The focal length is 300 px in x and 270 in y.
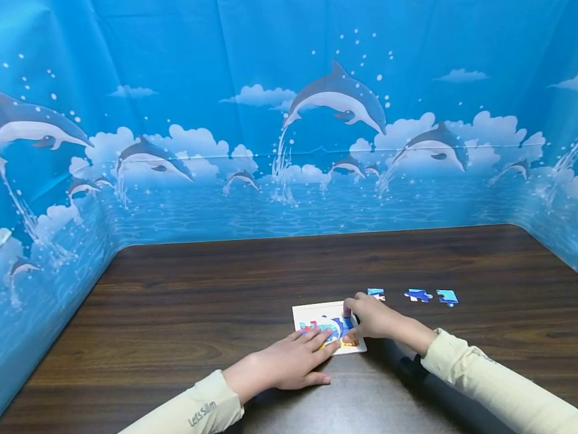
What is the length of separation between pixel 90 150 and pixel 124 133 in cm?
8.9

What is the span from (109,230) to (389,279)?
65.0 centimetres

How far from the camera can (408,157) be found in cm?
62.1

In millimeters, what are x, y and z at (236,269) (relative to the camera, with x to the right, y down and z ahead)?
(-121, 134, 678)

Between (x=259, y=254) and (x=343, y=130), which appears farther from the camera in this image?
(x=259, y=254)

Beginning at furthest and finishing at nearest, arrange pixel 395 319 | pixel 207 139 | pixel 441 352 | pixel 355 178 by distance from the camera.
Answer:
1. pixel 355 178
2. pixel 207 139
3. pixel 395 319
4. pixel 441 352

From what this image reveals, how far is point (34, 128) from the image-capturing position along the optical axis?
494 mm

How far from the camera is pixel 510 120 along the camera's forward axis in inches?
22.46

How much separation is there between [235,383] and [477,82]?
65.3 cm

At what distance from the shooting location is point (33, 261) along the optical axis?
47.1cm

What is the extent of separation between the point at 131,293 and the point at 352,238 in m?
0.52

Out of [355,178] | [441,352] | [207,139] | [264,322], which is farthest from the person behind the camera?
[355,178]

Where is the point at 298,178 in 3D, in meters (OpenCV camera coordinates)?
(0.021, -0.094, 0.649)

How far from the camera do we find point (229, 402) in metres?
0.33

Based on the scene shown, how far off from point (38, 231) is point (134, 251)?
0.27 metres

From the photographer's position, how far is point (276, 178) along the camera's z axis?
64.9 cm

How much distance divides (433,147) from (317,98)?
0.863 ft

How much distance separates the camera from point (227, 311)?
0.56 m

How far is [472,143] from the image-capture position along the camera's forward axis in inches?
23.74

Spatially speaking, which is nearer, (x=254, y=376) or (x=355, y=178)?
(x=254, y=376)

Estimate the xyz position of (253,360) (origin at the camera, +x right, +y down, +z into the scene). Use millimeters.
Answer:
(-46, 204, 376)

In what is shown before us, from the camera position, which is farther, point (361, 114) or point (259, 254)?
point (259, 254)

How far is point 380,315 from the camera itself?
42.7 centimetres
